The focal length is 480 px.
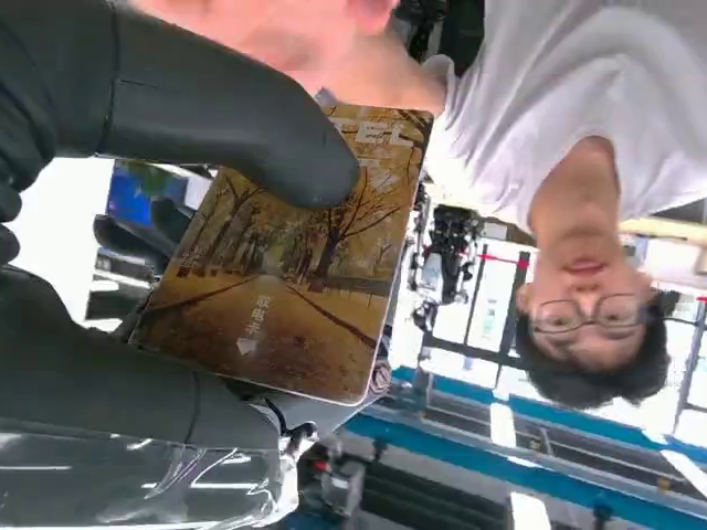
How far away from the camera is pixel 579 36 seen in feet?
2.148

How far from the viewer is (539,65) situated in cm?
67.6

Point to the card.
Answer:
[289, 266]

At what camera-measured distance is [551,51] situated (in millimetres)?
669

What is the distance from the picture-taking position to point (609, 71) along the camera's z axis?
0.655 meters
